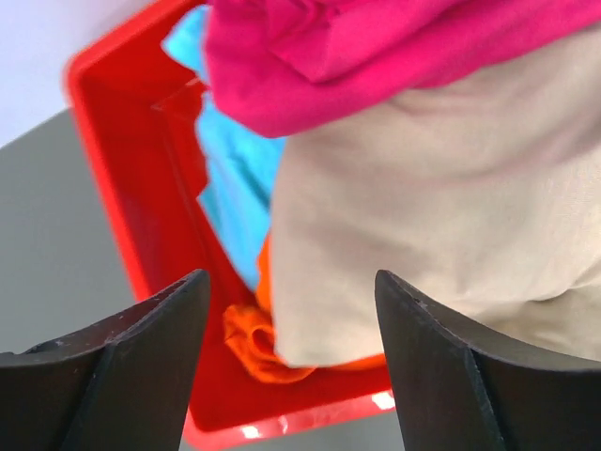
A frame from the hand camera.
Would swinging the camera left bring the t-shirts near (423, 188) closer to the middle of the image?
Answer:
no
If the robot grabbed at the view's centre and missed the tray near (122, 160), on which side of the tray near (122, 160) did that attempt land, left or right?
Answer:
right
